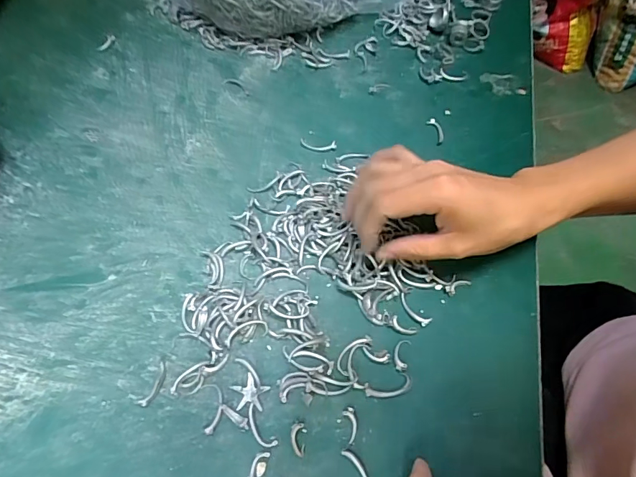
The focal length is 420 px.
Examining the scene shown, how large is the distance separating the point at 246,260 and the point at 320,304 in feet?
0.218

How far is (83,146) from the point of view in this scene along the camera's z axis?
38.4cm

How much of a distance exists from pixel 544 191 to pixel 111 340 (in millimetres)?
309

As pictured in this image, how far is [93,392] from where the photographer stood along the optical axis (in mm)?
275

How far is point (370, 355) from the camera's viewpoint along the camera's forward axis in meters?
0.284

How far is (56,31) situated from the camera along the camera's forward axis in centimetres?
47.2

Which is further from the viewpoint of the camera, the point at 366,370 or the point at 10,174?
the point at 10,174

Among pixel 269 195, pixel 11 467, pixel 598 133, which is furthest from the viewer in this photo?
pixel 598 133

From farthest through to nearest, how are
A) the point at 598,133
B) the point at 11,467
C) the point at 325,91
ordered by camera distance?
1. the point at 598,133
2. the point at 325,91
3. the point at 11,467

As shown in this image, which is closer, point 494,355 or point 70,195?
point 494,355

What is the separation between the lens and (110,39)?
459 millimetres

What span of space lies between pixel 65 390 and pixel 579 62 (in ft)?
6.548

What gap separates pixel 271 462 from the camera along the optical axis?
0.251 metres

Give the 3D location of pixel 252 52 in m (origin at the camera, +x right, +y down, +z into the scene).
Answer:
(-0.067, -0.193, 0.454)

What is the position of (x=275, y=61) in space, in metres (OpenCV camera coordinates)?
(-0.043, -0.181, 0.447)

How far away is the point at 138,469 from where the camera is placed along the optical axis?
0.823 feet

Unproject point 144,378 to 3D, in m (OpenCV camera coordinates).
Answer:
(-0.114, 0.092, 0.279)

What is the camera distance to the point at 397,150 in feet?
1.013

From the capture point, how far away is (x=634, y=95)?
1.584m

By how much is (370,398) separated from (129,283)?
0.627ft

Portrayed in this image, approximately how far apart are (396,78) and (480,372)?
295 millimetres

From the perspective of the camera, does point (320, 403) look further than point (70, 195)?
No

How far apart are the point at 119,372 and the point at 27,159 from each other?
0.215 metres
